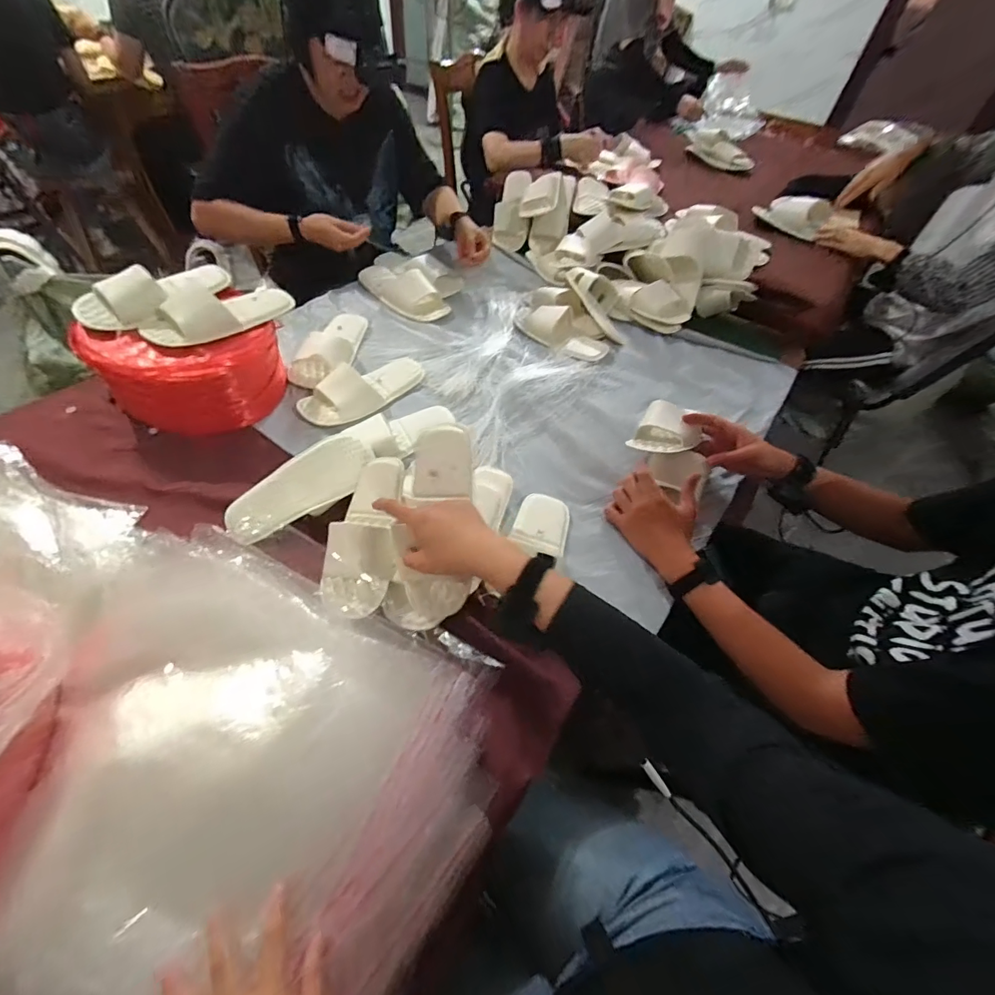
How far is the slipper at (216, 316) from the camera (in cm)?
72.1
